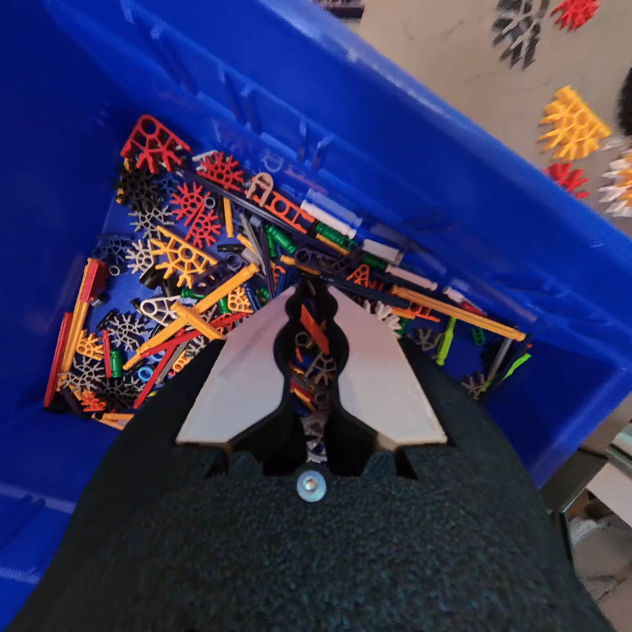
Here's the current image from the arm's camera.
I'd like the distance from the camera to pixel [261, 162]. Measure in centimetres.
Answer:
11.9 cm.
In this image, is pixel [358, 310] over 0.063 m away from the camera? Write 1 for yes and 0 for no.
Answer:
1
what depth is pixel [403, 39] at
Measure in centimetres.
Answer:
13.0 cm.
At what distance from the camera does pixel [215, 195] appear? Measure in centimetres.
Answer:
14.0 cm.
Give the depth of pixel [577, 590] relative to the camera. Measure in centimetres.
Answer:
4.2 cm.
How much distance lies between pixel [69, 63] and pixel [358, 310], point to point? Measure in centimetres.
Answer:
13.6 cm.
